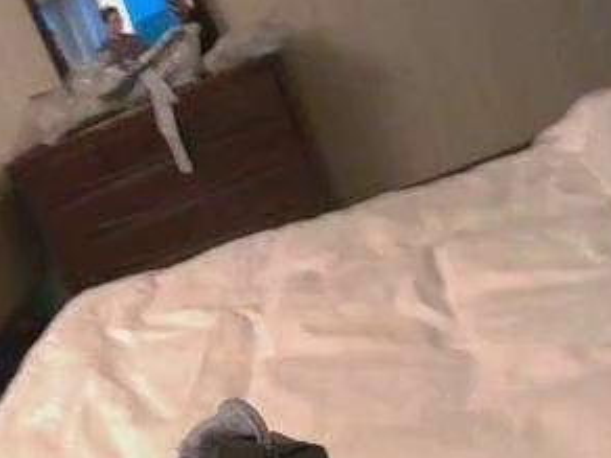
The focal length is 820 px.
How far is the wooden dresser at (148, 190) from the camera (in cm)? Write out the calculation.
Real size ≈ 113.2 cm
Edges: (42, 233), (302, 129)
Size in the image = √((302 − 42)² + (233 − 129)²) = 280 px
Distance = focal length × real size ÷ size in the image = 820 × 113.2 ÷ 280 = 331.5 cm
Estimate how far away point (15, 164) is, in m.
3.268
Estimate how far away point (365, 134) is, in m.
3.609
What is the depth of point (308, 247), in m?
1.559
